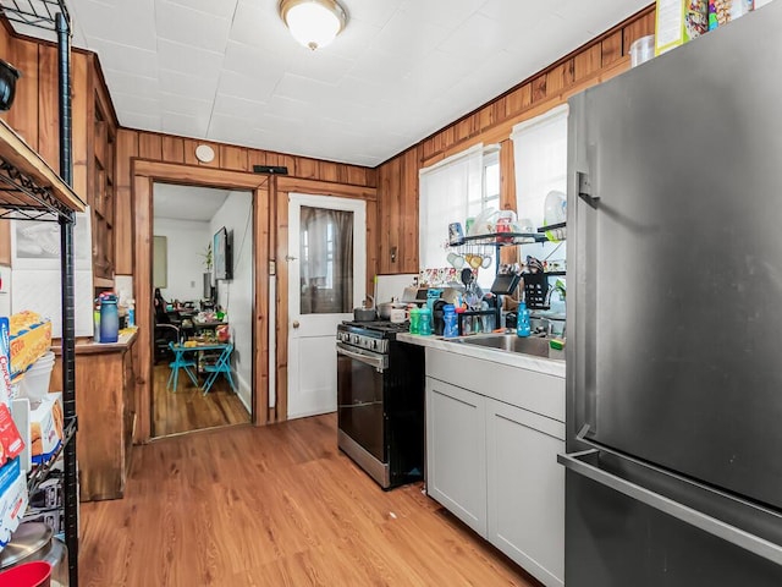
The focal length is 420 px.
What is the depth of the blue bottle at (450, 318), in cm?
225.4
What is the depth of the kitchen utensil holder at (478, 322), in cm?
235.7
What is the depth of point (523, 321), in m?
2.227
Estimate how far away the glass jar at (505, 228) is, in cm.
238.3
